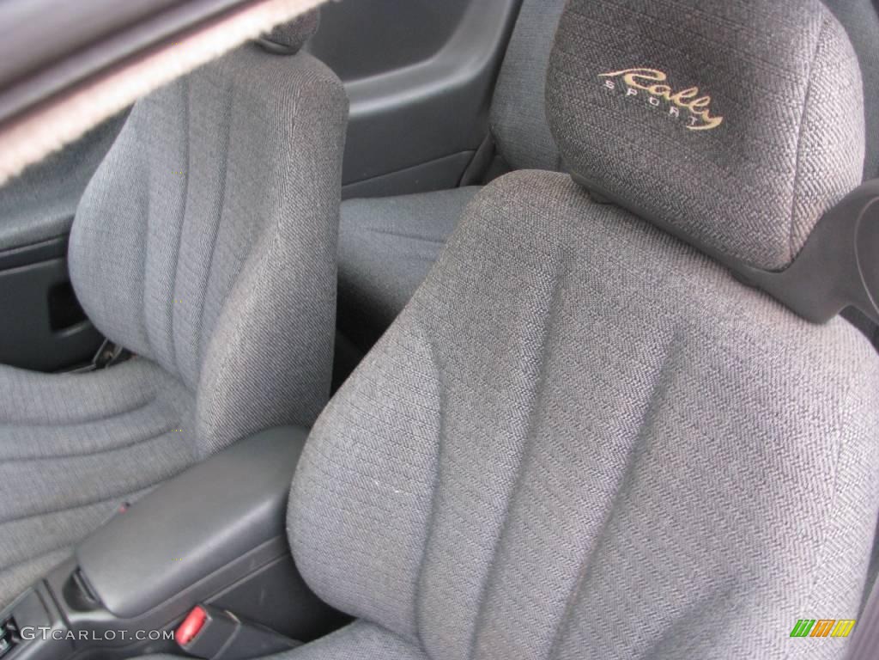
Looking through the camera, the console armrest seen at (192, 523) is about 1.5 meters away.
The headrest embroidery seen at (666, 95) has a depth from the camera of 1.2 meters.
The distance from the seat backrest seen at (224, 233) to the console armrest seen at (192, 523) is 0.4 meters.
